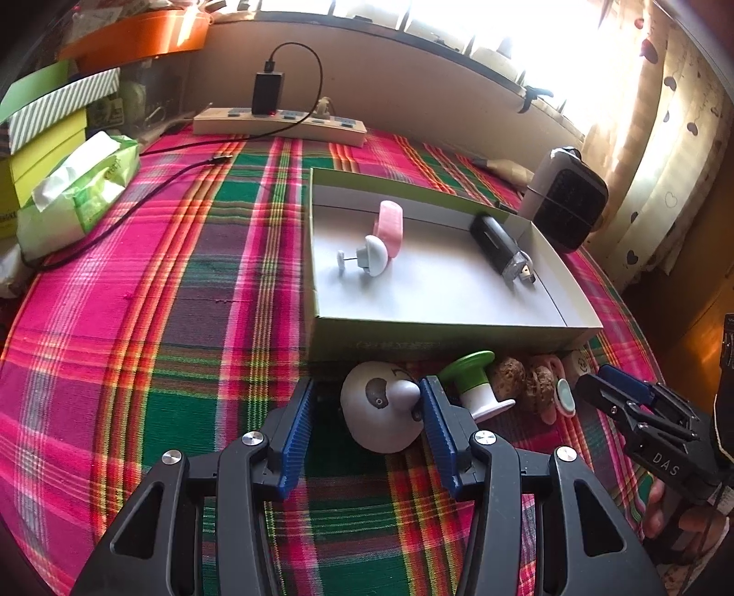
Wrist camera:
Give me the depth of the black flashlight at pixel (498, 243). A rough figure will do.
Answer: 0.23m
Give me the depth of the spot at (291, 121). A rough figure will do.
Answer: 0.31m
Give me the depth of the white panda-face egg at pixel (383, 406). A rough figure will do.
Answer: 0.11m
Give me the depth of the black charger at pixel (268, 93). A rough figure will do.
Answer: 0.29m
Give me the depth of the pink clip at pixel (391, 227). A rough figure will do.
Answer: 0.19m
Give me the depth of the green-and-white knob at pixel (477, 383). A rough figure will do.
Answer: 0.13m
